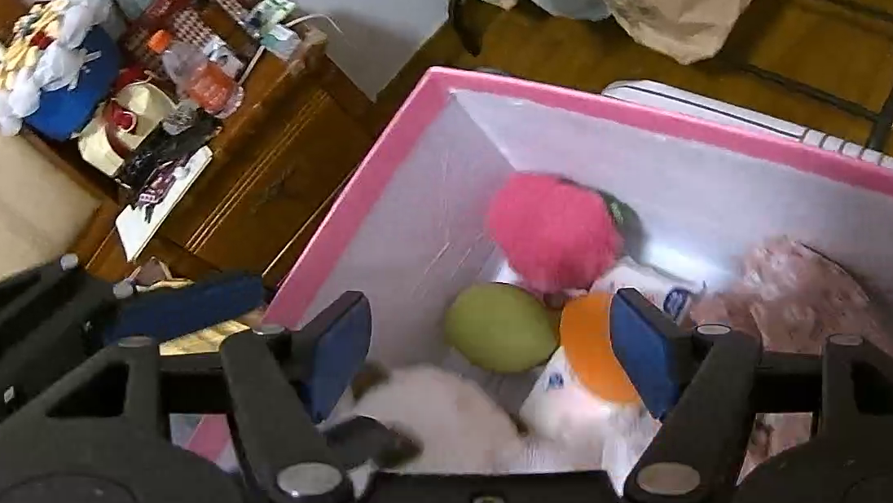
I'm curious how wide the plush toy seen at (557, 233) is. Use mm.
55
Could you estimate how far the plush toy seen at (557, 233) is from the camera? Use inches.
9.1
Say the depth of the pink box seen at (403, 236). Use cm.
24.0
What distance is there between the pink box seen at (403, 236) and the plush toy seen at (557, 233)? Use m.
0.061
